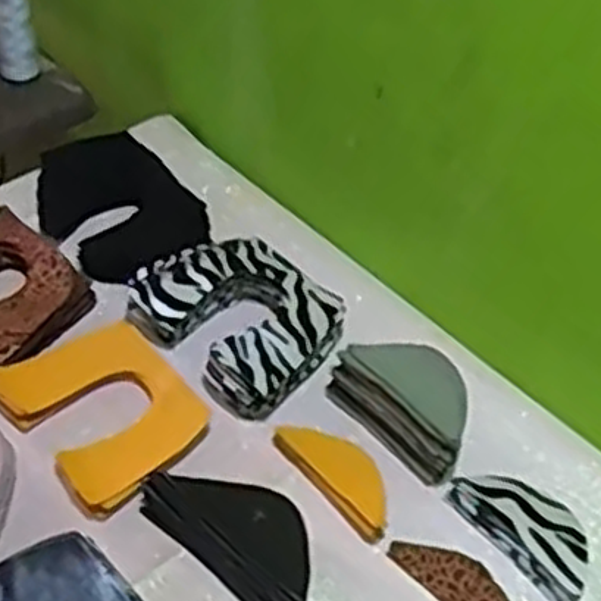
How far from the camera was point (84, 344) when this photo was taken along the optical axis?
81.3 centimetres

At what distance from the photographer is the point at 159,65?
3.653ft

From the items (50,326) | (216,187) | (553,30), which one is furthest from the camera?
(216,187)

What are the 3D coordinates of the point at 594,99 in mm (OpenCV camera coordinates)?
(194, -132, 708)

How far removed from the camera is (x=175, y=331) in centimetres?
82.1

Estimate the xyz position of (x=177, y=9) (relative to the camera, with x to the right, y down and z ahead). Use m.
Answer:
(-0.127, -0.295, 1.040)

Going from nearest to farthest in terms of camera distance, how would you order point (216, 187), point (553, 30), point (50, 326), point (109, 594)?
point (109, 594)
point (553, 30)
point (50, 326)
point (216, 187)

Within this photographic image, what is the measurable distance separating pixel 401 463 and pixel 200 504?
164mm

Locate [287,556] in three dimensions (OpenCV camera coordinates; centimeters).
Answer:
(-0.9, 17.7, 68.1)

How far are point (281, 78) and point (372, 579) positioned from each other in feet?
1.59

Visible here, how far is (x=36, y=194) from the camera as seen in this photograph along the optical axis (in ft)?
3.10

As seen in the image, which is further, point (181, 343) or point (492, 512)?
point (181, 343)

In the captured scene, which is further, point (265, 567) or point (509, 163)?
point (509, 163)

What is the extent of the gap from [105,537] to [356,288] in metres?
0.39

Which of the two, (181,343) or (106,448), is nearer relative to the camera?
(106,448)

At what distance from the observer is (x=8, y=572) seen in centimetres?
63.7

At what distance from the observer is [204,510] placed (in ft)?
2.33

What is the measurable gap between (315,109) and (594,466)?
15.51 inches

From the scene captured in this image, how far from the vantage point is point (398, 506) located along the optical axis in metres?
0.74

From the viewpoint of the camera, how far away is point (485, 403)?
2.760 feet

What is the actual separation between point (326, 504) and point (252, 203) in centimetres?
36.6

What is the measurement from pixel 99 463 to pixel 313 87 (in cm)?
39.9

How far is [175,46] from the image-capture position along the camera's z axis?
1.08 metres
